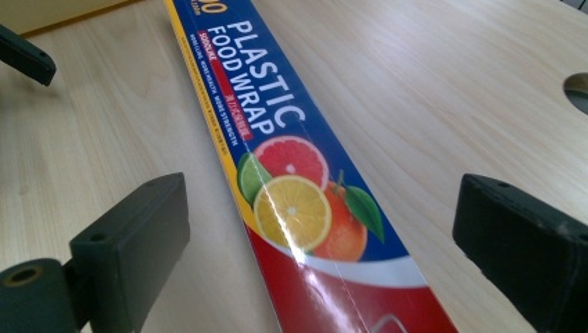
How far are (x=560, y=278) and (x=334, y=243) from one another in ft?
0.210

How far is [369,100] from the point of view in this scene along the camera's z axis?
0.213 meters

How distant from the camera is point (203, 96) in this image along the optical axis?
155 mm

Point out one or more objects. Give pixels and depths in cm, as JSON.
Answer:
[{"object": "wrap box", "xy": [305, 201], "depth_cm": 12.1}]

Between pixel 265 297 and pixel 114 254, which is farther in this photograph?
pixel 265 297

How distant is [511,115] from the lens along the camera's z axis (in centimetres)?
20.5

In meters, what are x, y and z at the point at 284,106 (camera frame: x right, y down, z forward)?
(-0.004, -0.029, 0.148)

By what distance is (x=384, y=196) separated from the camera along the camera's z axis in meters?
0.175

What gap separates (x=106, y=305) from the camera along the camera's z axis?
61mm

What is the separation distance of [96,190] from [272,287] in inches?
5.41

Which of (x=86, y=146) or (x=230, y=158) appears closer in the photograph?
(x=230, y=158)

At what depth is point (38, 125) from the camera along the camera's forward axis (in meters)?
0.207

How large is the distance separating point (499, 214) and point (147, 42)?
0.276 meters

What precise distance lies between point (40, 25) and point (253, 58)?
225 millimetres

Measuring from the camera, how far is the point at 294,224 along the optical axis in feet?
0.381

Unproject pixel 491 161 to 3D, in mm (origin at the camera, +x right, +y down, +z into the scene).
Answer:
(123, -3, 186)

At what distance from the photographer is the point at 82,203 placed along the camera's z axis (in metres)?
0.176

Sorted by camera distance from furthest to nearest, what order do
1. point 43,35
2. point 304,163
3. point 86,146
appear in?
point 43,35, point 86,146, point 304,163
